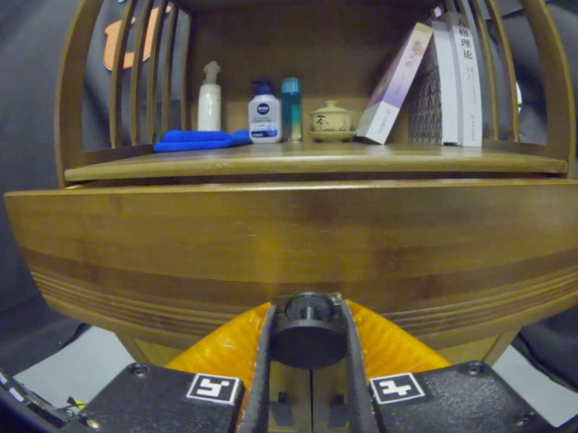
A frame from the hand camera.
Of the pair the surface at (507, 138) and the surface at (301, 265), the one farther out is the surface at (507, 138).
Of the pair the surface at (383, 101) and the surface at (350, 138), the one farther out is the surface at (350, 138).
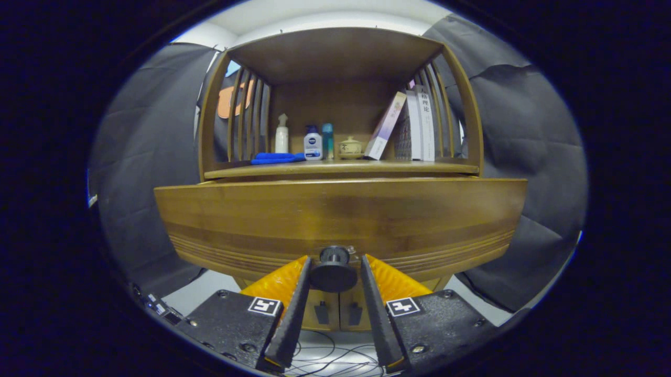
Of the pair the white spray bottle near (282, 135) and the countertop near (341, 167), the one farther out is the white spray bottle.
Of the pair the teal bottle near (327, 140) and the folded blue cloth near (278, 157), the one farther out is the teal bottle.
